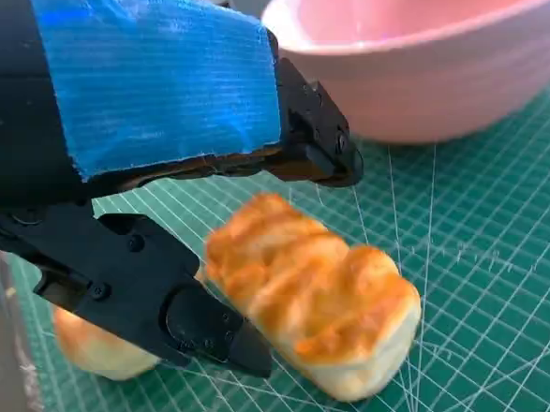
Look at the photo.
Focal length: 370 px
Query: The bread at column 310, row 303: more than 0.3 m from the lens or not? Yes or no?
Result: no
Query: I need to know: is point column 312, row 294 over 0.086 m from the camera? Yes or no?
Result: yes
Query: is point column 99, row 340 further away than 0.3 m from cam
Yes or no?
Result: no
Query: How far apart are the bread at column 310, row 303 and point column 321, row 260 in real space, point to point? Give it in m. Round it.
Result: 0.02
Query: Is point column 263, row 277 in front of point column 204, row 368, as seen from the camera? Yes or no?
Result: yes
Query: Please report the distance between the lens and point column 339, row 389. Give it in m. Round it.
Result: 0.13
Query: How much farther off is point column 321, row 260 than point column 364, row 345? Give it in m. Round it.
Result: 0.03
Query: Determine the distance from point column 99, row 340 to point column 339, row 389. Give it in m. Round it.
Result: 0.11
